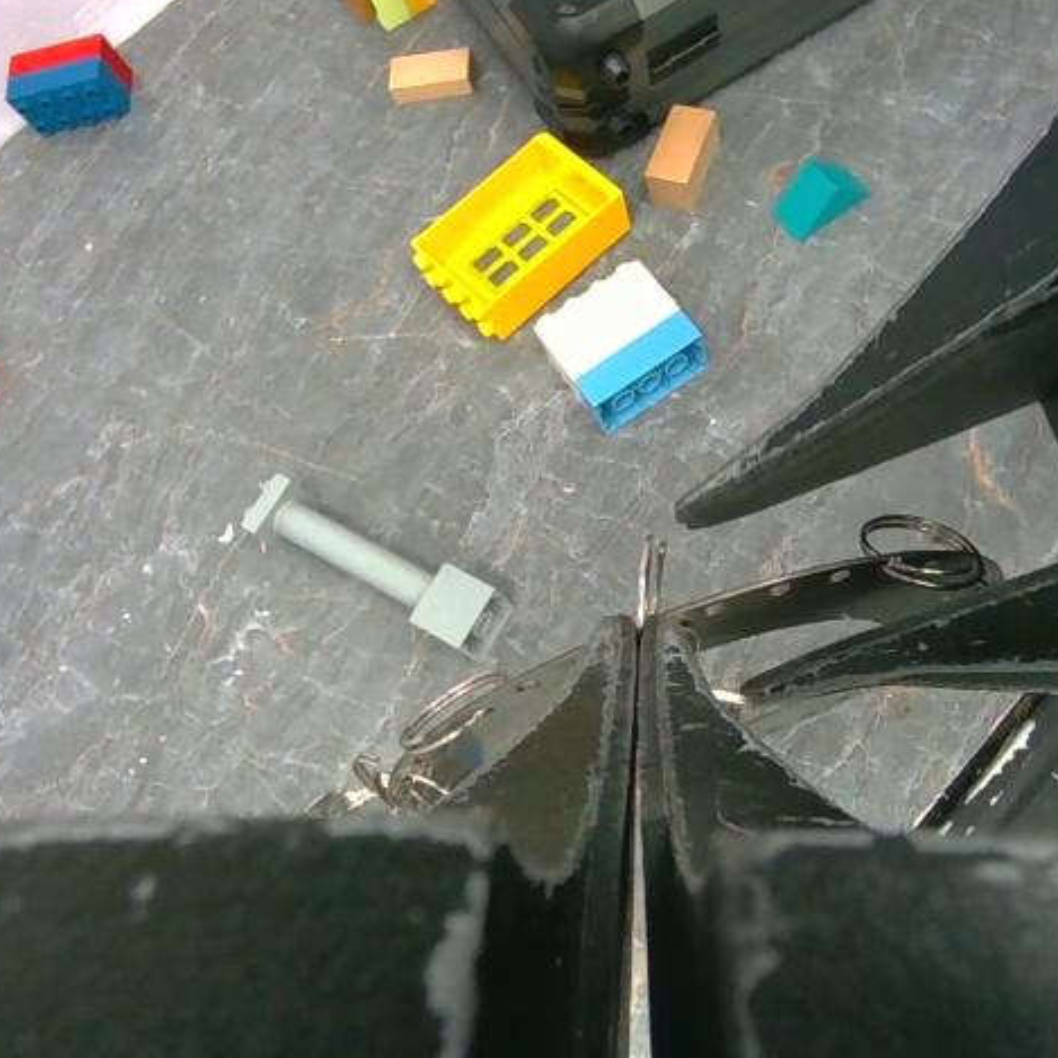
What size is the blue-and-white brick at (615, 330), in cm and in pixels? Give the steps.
True size ≈ 6.5 cm
Edges: (588, 289), (661, 398)
Apparent size = √((661 - 588)² + (398 - 289)²) = 131 px
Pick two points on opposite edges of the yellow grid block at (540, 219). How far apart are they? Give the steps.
True size ≈ 10.3 cm
Edges: (447, 299), (597, 172)
Apparent size = √((597 - 447)² + (299 - 172)²) = 197 px
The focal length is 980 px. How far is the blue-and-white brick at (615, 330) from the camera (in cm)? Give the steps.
Depth = focal length × true size / apparent size = 980 × 6.5 / 131 = 48.6 cm
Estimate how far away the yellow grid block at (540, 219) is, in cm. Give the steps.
Depth = focal length × true size / apparent size = 980 × 10.3 / 197 = 51.2 cm
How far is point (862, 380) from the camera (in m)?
0.161
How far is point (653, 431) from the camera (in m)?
0.491
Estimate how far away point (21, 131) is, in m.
0.642
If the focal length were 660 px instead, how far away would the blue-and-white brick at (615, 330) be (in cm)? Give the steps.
Depth = focal length × true size / apparent size = 660 × 6.5 / 131 = 32.7 cm
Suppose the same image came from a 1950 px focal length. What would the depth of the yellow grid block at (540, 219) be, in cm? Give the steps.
Depth = focal length × true size / apparent size = 1950 × 10.3 / 197 = 102.0 cm
